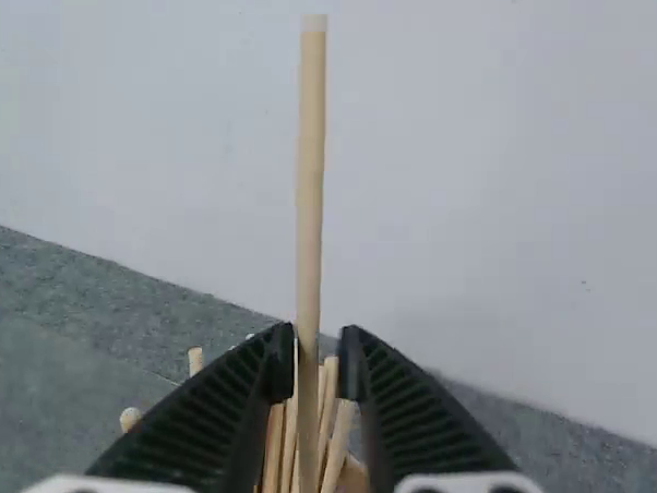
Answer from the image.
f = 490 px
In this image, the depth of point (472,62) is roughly 29.5 cm.
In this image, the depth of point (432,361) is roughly 43.6 cm.
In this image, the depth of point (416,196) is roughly 35.4 cm.
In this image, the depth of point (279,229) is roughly 40.7 cm.
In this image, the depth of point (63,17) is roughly 36.2 cm.
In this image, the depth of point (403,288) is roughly 40.3 cm.
